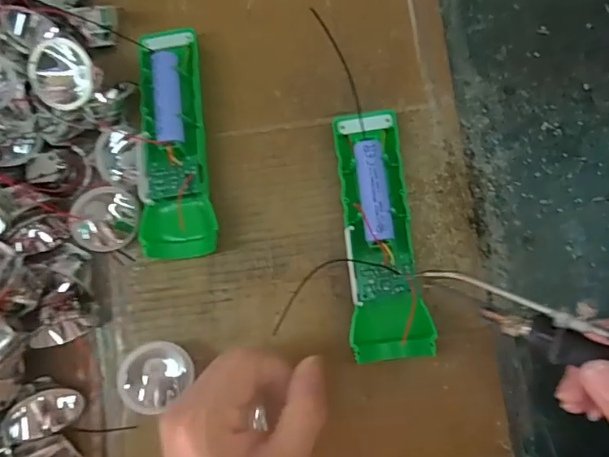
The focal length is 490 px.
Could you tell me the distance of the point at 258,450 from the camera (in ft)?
0.746

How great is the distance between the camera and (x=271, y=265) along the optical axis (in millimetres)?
338

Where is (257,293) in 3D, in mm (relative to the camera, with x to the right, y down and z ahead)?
(-32, 44, 337)

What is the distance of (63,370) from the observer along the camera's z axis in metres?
0.331

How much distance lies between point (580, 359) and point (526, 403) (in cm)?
10.5

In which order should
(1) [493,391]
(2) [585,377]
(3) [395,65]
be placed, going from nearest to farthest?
(2) [585,377] < (1) [493,391] < (3) [395,65]

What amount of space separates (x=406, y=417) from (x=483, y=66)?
243 millimetres

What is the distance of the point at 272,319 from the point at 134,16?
0.780 feet

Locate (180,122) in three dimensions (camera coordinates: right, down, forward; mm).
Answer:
(-82, -71, 332)

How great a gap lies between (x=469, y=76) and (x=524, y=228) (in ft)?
0.364

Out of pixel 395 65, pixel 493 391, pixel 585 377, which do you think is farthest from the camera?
pixel 395 65

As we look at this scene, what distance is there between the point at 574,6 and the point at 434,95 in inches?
4.38

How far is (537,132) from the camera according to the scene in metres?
0.322

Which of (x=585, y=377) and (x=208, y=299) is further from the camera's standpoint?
(x=208, y=299)

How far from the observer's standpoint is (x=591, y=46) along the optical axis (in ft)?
1.038

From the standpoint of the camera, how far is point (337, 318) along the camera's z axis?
1.083 feet

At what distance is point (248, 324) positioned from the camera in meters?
0.336

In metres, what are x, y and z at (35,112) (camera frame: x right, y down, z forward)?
(-0.175, -0.075, 0.331)

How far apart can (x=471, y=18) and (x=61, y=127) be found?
0.956ft

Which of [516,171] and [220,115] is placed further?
[220,115]

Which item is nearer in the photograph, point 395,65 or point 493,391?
point 493,391

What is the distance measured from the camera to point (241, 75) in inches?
13.99

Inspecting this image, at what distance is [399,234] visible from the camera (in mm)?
310
